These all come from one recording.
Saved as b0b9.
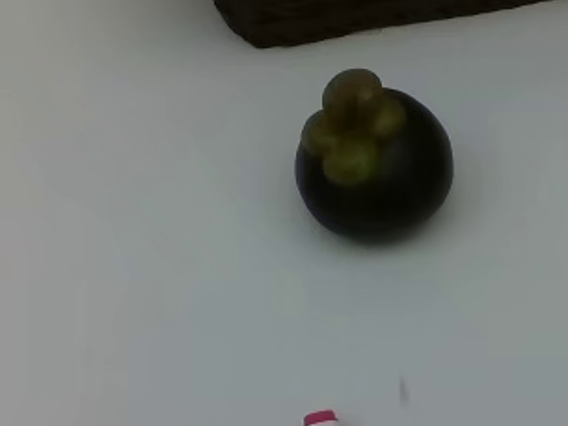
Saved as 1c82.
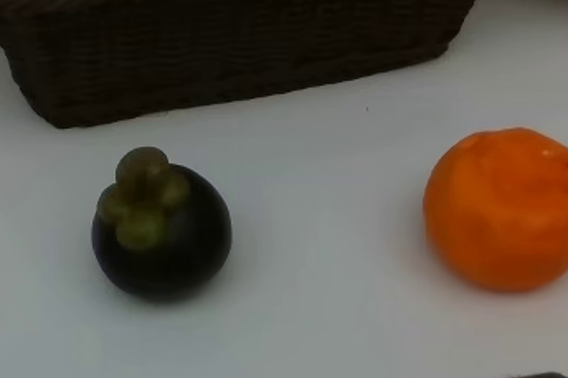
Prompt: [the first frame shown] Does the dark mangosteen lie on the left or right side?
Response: Right.

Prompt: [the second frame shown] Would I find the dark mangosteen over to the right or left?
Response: Left.

